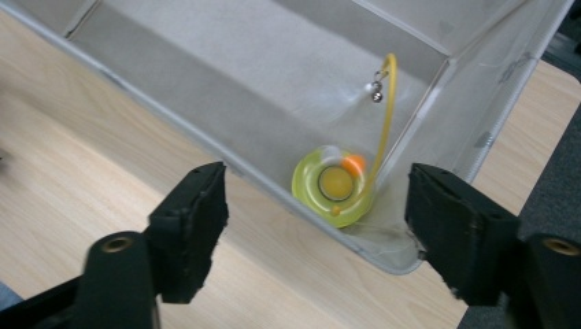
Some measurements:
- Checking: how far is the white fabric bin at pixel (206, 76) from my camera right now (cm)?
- Somewhere near 39 cm.
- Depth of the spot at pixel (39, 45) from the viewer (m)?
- Around 0.41 m.
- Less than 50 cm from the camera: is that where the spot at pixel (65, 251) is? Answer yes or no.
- yes
